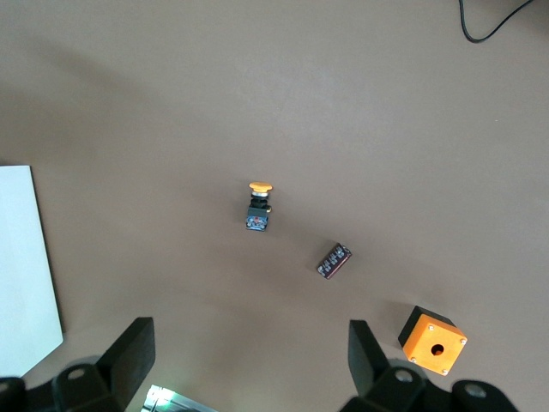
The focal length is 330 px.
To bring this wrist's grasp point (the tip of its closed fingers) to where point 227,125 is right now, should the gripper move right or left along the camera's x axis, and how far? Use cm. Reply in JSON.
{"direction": "left", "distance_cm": 7.3}

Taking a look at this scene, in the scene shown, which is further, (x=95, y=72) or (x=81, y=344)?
(x=81, y=344)

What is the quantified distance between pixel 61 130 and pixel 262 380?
0.60 meters

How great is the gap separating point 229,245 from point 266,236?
0.229 ft

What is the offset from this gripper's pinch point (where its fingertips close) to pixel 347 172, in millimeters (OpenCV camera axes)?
(132, -120, 405)

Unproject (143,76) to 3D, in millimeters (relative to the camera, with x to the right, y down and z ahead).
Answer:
(-227, -222, 562)

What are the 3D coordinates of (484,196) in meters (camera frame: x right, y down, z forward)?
(0.354, -0.018, 0.561)

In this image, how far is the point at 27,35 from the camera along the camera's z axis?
22.13 inches

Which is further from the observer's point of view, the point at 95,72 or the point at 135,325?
the point at 95,72

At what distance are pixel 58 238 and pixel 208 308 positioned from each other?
1.030 feet

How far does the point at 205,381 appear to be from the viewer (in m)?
0.66

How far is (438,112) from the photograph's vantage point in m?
0.54

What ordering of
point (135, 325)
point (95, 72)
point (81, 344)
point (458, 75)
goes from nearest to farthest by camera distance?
point (135, 325), point (458, 75), point (95, 72), point (81, 344)

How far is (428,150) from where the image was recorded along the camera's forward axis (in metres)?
0.55

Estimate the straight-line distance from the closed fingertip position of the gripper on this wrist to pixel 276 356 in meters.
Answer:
0.53

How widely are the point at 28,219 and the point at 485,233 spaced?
80.8cm

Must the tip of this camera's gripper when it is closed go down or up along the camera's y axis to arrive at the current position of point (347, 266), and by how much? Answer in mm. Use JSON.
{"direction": "down", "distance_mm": 47}

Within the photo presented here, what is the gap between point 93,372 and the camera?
110 mm

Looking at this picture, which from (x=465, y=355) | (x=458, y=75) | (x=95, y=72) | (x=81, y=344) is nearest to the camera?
(x=458, y=75)

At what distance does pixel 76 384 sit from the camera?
101 millimetres

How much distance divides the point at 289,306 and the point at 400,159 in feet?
1.08

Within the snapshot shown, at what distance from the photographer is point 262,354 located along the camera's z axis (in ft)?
2.11

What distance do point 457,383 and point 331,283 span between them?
51.4 cm

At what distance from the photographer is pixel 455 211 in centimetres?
56.9

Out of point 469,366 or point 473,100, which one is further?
point 469,366

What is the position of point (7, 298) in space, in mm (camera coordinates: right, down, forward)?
(-440, 148, 537)

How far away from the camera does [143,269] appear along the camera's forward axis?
627 millimetres
